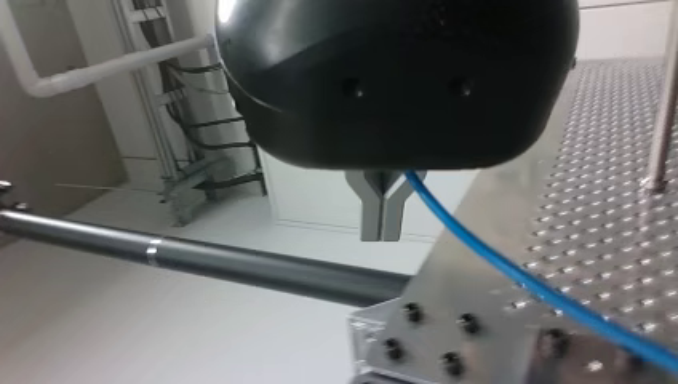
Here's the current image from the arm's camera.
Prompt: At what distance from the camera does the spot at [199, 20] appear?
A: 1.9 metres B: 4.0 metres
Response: A

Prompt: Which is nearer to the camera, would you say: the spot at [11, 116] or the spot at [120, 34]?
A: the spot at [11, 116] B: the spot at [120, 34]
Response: B

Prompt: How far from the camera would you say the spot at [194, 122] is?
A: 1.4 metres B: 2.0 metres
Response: B

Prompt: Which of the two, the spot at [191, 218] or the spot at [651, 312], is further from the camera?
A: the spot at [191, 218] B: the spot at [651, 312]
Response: A

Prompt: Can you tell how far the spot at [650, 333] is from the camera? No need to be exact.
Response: 0.2 metres

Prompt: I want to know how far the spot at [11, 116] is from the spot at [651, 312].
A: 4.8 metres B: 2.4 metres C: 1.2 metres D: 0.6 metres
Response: B

